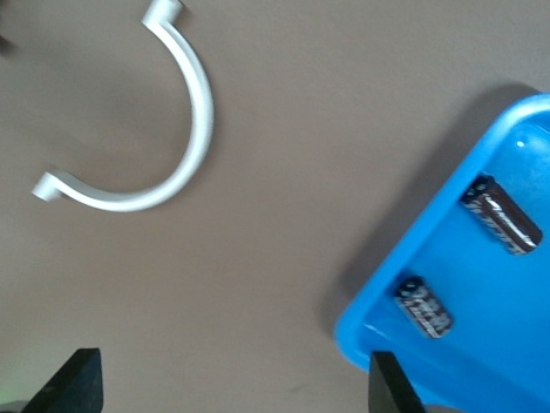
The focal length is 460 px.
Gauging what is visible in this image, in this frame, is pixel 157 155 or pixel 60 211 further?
pixel 60 211

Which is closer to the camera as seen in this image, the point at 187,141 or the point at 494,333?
the point at 187,141

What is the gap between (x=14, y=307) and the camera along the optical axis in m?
0.451

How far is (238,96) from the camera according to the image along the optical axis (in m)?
0.357

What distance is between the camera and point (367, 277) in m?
0.400

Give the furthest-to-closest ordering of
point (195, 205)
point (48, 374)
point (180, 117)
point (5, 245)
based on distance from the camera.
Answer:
point (48, 374) > point (5, 245) > point (195, 205) > point (180, 117)

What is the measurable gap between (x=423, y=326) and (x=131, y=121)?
0.295 m

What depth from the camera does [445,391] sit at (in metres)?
0.413

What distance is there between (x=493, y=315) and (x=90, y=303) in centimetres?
37.2

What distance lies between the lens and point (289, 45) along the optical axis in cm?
34.0

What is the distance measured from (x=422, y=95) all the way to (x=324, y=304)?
197 millimetres

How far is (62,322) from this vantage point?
451 mm

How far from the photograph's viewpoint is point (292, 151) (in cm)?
36.8

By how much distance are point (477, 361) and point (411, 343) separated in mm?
63

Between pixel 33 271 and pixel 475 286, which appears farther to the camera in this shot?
pixel 33 271

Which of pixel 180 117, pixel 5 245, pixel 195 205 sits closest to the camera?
pixel 180 117

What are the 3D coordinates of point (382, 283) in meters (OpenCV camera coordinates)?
(0.085, 0.061, 0.362)

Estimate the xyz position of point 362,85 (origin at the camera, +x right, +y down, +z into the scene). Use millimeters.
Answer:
(67, -92, 345)

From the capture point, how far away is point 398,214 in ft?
1.238

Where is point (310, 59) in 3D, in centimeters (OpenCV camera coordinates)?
(2.6, -11.1, 34.3)

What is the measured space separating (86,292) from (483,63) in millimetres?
398

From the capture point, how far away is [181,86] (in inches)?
14.12

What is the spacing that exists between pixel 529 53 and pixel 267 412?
0.396 meters
